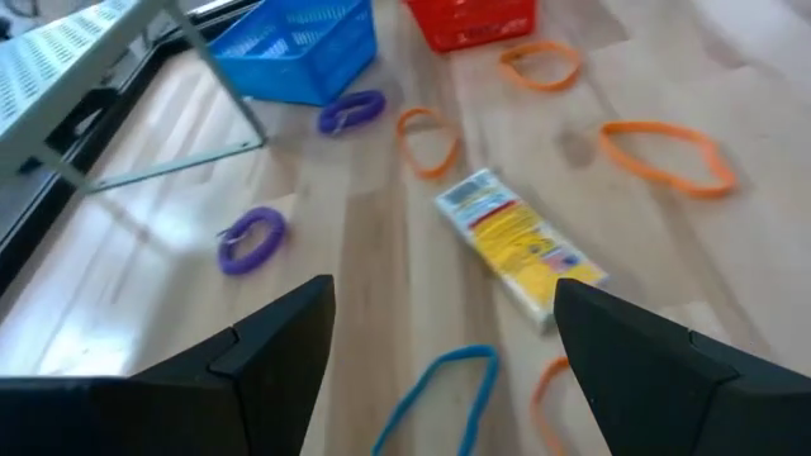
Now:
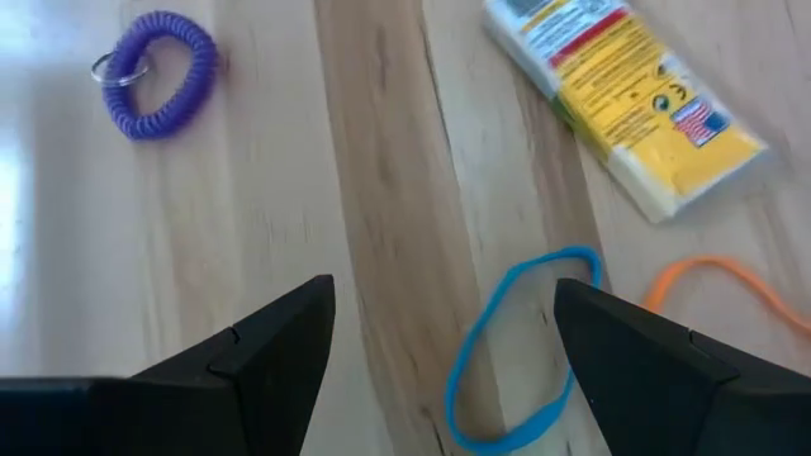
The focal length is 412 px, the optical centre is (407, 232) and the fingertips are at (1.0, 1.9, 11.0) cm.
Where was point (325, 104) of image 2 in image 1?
[339, 256]
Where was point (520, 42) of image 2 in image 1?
[453, 218]
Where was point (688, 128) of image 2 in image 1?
[552, 263]
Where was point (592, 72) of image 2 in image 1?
[493, 232]
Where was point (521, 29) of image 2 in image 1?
[454, 211]
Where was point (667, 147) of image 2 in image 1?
[536, 275]
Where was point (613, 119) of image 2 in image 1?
[504, 258]
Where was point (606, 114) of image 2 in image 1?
[501, 256]
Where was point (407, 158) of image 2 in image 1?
[381, 289]
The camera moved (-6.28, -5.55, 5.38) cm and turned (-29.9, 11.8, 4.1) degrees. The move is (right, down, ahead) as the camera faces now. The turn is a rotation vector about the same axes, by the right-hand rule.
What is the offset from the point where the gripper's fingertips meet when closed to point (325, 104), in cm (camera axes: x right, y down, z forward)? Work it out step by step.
In image 1: (339, 256)
Lens distortion: small
Without the rotation = (339, 256) rotated by (29.9, -11.8, -4.1) degrees = (225, 29)
Shift in x = 225 - 325 = -100 px
Pixels from centre = 225 - 407 = -182 px
Depth = (focal length * move right - pixels from centre * move ahead) / shift = (412 * (-6.28) - (-182) * 5.38) / (-100) = (-2587.36 - (-979.16)) / (-100) = -1608.2 / (-100) = 16.1 cm
Right of the camera = (x - centre x) * depth / focal length = (325 - 407) * 16.1 / 412 = -3.2 cm
Down from the camera = (y - centre y) * depth / focal length = (104 - 232) * 16.1 / 412 = -5.0 cm
Offset = (right, down, depth) - fingertips = (-3.2, -5.0, 16.1) - (1.0, 1.9, 11.0) = (-4.2, -6.9, 5.1) cm
Between the fingers? no
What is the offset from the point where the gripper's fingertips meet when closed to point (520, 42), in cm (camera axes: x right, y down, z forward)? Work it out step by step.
In image 1: (453, 218)
Lens distortion: small
Without the rotation = (453, 218) rotated by (29.9, -11.8, -4.1) degrees = (356, -25)
Shift in x = 356 - 520 = -164 px
Pixels from centre = 356 - 407 = -51 px
Depth = (focal length * move right - pixels from centre * move ahead) / shift = (412 * (-6.28) - (-51) * 5.38) / (-164) = (-2587.36 - (-274.38)) / (-164) = -2312.98 / (-164) = 14.1 cm
Right of the camera = (x - centre x) * depth / focal length = (520 - 407) * 14.1 / 412 = 3.9 cm
Down from the camera = (y - centre y) * depth / focal length = (42 - 232) * 14.1 / 412 = -6.5 cm
Offset = (right, down, depth) - fingertips = (3.9, -6.5, 14.1) - (1.0, 1.9, 11.0) = (2.9, -8.4, 3.1) cm
Between the fingers? no
